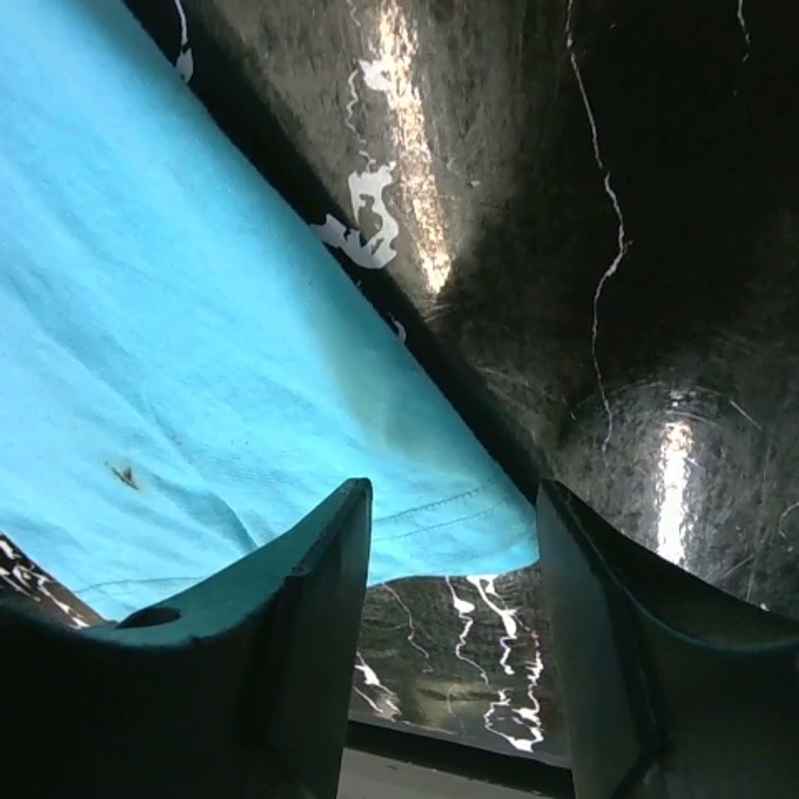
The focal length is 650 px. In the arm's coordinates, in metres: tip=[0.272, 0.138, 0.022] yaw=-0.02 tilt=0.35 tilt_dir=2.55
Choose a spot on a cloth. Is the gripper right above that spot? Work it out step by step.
Cloth: at (158, 373)
Where the gripper would land: (462, 465)
Error right in the image ≈ -0.082 m
Error up in the image ≈ 0.009 m
Image right, in the arm's axes = (cos(yaw), sin(yaw)) = (cos(-0.02), sin(-0.02)) = (1.000, -0.020)
Image up, in the arm's axes = (-sin(yaw), cos(yaw)) = (0.020, 1.000)
Move = error right × image right + error up × image up = -0.082 × (1.000, -0.020) + 0.009 × (0.020, 1.000) = (-0.082, 0.011) m
New position = tip + move = (0.272, 0.138) + (-0.082, 0.011) = (0.190, 0.149) m
Length of the move = √((-0.082)² + 0.011²) = 0.083 m
Lined up (within 0.02 m)? 0.083 ≥ 0.02, so no
